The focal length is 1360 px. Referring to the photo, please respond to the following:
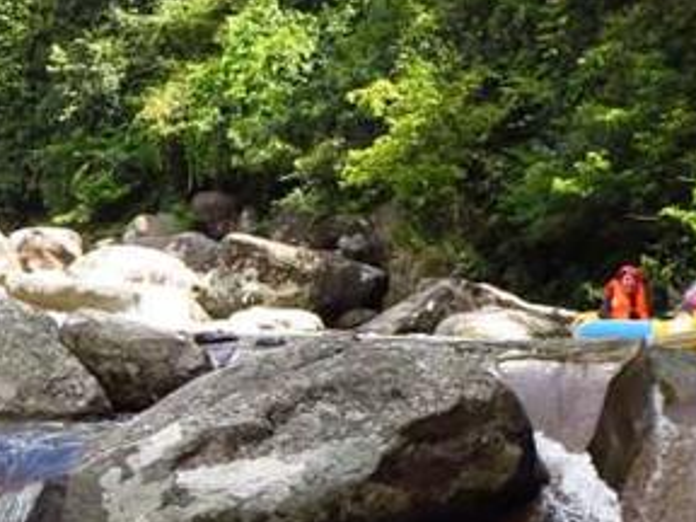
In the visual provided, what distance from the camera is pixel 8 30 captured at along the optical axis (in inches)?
1230

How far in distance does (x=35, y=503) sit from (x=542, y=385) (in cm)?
314

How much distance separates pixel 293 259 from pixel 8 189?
13909 mm

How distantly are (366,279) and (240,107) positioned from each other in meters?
6.58

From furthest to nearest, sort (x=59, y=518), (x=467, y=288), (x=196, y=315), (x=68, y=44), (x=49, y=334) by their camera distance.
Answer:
(x=68, y=44) > (x=196, y=315) > (x=467, y=288) > (x=49, y=334) > (x=59, y=518)

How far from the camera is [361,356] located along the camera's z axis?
22.2 feet

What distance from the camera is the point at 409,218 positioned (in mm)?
19038

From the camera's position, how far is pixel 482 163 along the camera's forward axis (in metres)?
18.2

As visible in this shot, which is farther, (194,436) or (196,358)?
(196,358)

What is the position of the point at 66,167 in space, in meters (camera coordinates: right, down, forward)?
(-5.75, -1.91, 28.91)

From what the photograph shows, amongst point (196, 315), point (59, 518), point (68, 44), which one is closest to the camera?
point (59, 518)

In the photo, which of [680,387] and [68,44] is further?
[68,44]

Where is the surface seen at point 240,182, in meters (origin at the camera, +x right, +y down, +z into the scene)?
(-1.96, -1.45, 25.62)

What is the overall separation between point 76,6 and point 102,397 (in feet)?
72.6

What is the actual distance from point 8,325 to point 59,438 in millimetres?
1672

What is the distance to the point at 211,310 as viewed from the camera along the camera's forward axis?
758 inches

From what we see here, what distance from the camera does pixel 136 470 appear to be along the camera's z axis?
21.0 ft

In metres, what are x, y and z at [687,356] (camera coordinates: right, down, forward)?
(2.08, 0.58, 8.19)

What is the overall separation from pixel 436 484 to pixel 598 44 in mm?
11576

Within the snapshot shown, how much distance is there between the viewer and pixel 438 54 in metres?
20.4

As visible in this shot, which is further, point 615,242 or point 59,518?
point 615,242

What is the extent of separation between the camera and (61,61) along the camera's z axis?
28.5 metres

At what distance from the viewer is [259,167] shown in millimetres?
23893
